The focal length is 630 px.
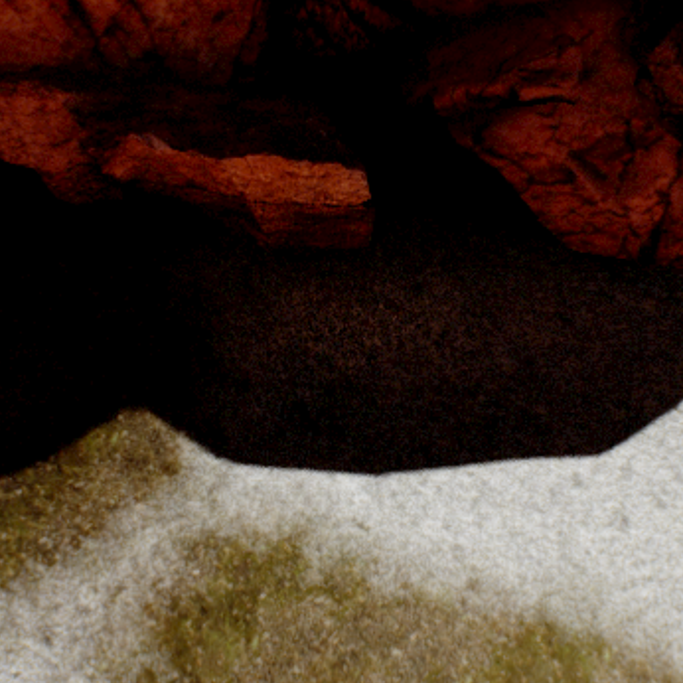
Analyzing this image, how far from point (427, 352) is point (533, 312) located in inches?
81.7

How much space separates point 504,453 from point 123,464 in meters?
5.43

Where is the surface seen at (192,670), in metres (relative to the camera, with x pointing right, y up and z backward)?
(-1.74, -3.82, -7.65)

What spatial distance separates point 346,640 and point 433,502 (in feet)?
7.07

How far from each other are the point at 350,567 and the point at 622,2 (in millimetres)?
12602

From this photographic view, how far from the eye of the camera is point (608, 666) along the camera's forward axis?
7731mm

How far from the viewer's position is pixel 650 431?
9993mm

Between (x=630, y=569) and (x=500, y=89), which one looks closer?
(x=630, y=569)

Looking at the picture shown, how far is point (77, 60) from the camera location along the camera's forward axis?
38.3ft

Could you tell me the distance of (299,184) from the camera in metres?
8.84

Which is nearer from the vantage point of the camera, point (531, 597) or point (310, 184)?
point (531, 597)

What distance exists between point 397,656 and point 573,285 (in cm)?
678

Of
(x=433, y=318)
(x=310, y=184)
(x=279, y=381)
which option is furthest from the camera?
(x=433, y=318)

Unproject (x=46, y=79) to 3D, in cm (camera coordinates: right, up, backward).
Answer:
(-457, 408, -969)

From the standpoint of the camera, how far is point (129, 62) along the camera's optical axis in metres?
11.8

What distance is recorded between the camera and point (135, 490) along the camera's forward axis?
8401 millimetres

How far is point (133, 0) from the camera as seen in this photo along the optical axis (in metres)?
11.2

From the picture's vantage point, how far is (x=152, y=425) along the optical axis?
8629 millimetres

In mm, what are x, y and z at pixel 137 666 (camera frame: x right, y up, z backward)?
(-2371, -3756, -7616)

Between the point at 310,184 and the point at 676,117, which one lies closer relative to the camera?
the point at 310,184

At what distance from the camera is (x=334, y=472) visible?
29.9 feet

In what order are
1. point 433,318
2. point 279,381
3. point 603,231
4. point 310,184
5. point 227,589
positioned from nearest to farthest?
point 227,589 < point 310,184 < point 279,381 < point 433,318 < point 603,231

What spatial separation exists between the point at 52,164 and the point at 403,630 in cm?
817
